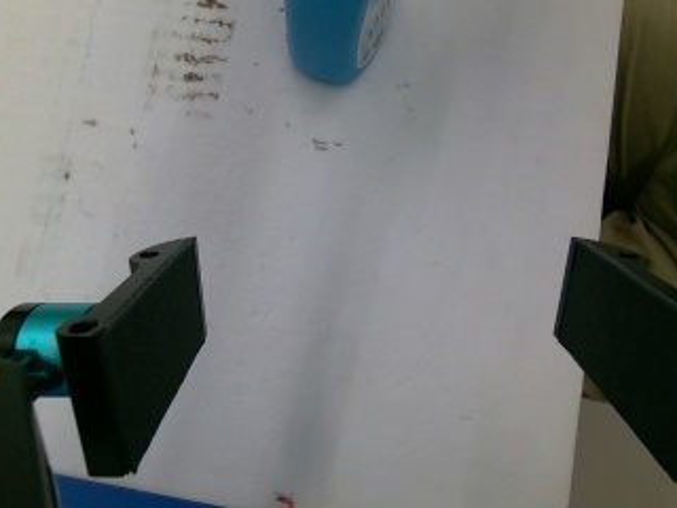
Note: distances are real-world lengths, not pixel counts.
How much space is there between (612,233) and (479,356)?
0.827 ft

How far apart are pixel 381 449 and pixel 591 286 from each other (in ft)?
0.576

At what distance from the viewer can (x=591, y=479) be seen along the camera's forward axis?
70.5cm

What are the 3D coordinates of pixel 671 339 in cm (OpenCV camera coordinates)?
(5.4, 1.4, 7.3)

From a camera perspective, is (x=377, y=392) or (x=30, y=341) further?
(x=377, y=392)

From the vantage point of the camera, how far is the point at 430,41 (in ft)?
0.868

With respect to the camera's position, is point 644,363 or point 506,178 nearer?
point 644,363

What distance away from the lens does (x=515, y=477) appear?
240 mm

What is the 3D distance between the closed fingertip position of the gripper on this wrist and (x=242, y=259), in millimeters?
146

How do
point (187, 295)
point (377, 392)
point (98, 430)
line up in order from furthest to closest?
1. point (377, 392)
2. point (187, 295)
3. point (98, 430)

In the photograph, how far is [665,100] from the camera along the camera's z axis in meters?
0.407

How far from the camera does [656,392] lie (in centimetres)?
7.7

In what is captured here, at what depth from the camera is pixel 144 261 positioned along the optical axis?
0.090 m

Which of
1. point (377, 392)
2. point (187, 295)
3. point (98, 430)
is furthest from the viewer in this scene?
point (377, 392)

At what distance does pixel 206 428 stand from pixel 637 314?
0.212 metres

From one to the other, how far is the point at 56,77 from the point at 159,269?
0.757ft

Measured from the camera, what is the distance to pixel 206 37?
259 mm

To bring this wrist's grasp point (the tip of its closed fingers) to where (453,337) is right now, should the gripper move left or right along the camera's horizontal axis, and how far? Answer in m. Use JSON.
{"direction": "right", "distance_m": 0.052}

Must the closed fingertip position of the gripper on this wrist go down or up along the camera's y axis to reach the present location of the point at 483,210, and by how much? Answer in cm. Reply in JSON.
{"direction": "up", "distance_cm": 3.2}

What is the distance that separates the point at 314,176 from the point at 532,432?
0.181 metres

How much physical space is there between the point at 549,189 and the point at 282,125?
0.154 meters

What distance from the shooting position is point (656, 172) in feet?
1.387

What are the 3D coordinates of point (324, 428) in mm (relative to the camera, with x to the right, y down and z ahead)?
(-7, 91, 238)

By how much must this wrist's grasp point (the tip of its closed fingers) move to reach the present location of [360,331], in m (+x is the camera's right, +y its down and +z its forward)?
(0.002, 0.034, 0.131)

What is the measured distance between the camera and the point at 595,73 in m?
0.267

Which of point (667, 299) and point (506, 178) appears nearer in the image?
point (667, 299)

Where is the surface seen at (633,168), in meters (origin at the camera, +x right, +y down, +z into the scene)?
(0.285, -0.083, 0.439)
